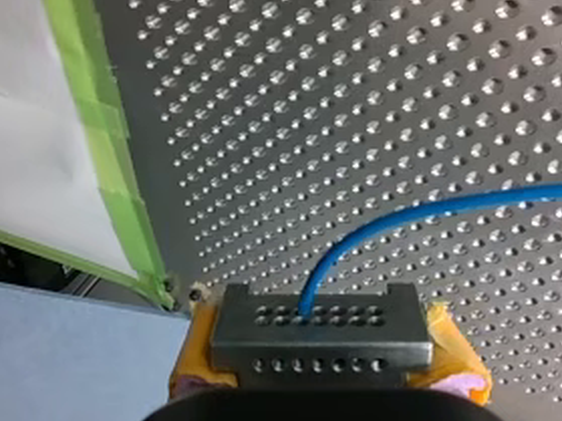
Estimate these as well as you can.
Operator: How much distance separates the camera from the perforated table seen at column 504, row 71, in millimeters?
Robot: 294 mm.
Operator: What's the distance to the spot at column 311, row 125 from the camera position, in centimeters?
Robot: 37.1 cm.
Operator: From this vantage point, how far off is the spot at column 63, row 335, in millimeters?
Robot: 666 mm.
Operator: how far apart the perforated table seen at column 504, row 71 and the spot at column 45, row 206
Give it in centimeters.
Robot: 44.6 cm.
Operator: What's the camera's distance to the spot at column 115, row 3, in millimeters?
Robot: 375 mm.
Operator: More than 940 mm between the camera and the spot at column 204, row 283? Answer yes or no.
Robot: No.
